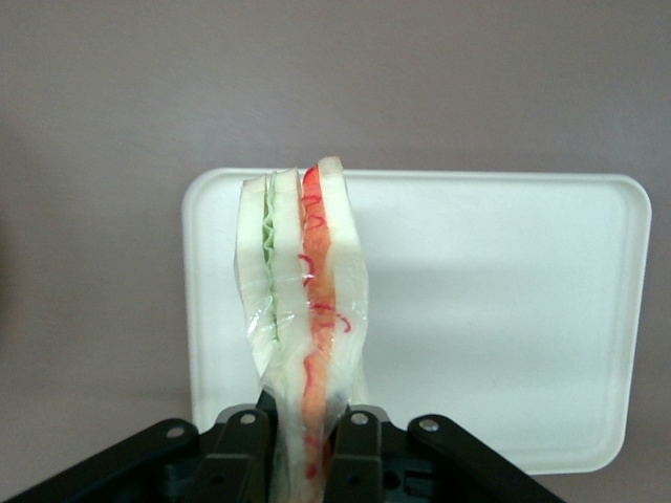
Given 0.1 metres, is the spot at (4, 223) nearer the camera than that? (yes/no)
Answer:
no
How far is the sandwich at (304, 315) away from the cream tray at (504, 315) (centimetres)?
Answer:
approx. 26.5 centimetres
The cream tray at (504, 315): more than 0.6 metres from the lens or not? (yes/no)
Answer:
no
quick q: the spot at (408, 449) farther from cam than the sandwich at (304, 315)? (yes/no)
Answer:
no
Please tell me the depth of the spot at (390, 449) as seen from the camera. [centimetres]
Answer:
approx. 11.0 centimetres
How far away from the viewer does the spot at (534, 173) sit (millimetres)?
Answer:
approx. 334 millimetres
